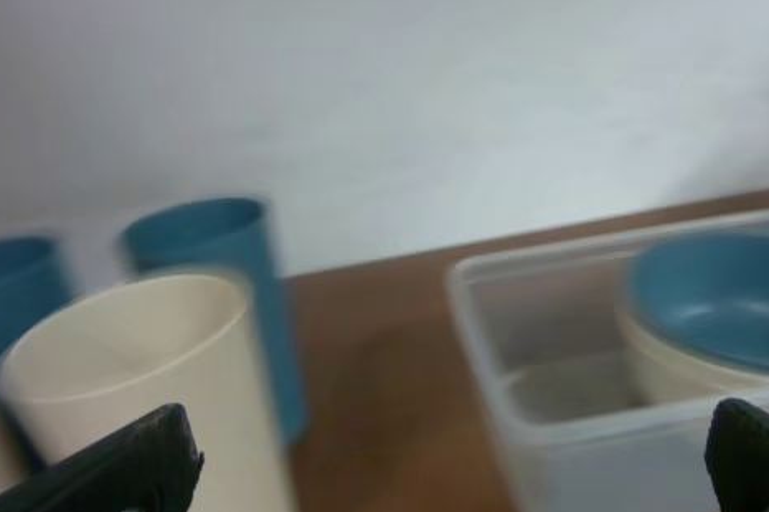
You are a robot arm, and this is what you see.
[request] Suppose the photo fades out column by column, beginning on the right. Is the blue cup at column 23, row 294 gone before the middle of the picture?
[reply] No.
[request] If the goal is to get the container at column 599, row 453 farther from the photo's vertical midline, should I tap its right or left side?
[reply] Left.
